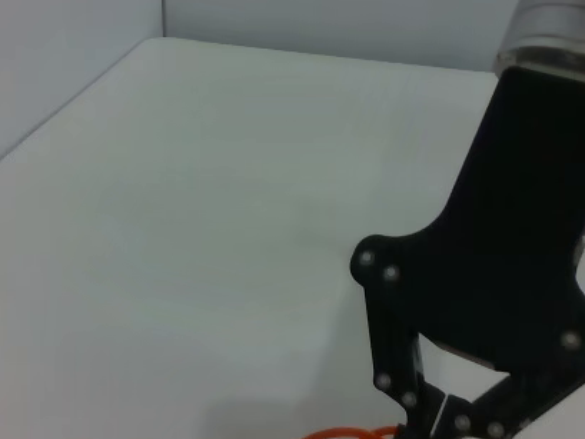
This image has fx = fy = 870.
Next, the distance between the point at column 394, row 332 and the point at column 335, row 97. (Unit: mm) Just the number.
512

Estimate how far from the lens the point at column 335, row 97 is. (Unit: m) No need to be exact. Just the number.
0.78

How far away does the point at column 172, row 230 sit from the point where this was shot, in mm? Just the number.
573

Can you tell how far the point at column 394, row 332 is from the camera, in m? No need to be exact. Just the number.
0.29

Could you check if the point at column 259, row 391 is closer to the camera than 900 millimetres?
yep

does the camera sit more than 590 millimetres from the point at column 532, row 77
nope

